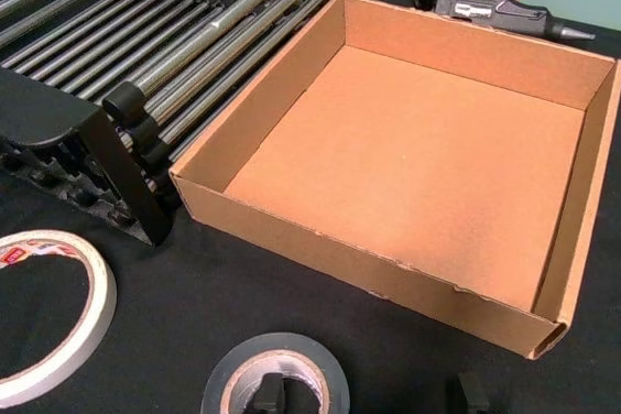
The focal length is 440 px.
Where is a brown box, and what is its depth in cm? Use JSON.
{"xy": [412, 153], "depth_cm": 28.0}
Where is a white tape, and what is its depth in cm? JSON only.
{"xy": [28, 384], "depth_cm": 18.9}
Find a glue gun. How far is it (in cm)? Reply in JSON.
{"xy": [492, 7], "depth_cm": 33.2}
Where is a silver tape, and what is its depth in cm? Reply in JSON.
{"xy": [292, 355], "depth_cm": 19.1}
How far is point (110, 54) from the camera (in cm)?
32.2
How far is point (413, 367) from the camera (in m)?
0.203
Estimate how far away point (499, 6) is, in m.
0.329
